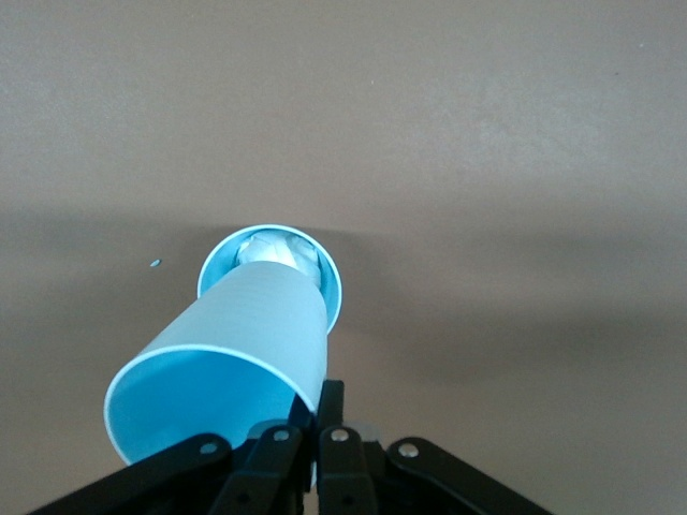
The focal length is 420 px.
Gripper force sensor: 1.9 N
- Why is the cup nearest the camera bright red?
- The cup nearest the camera isn't red; it's light blue.
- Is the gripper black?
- Yes, it's black.
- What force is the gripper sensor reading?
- The gripper force sensor reads 1.9 N.
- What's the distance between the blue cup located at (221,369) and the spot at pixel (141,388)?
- 4.5 cm
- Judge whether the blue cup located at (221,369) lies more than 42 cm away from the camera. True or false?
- False
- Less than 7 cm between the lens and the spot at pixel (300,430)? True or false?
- False
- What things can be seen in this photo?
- Two light blue cups, something pale and crumpled in the farther cup, a tiny blue speck, a plain brownish-grey surface and a black gripper.
